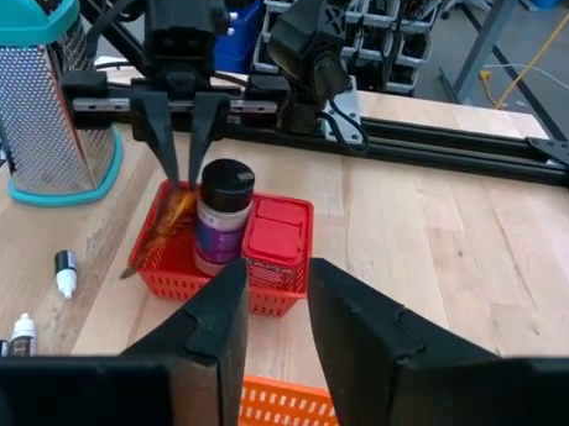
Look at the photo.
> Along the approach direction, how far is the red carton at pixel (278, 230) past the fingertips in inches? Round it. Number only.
8
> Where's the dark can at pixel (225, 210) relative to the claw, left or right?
left
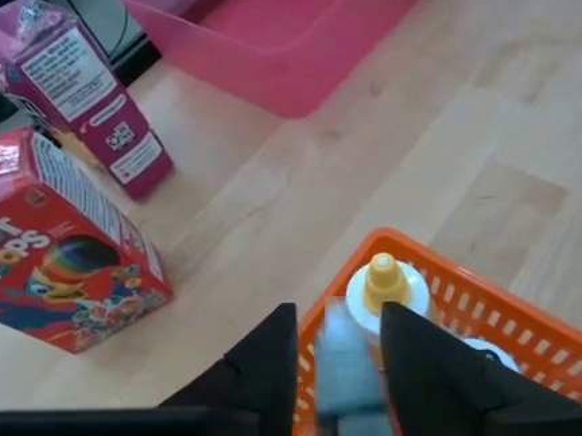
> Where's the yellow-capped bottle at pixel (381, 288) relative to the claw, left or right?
right
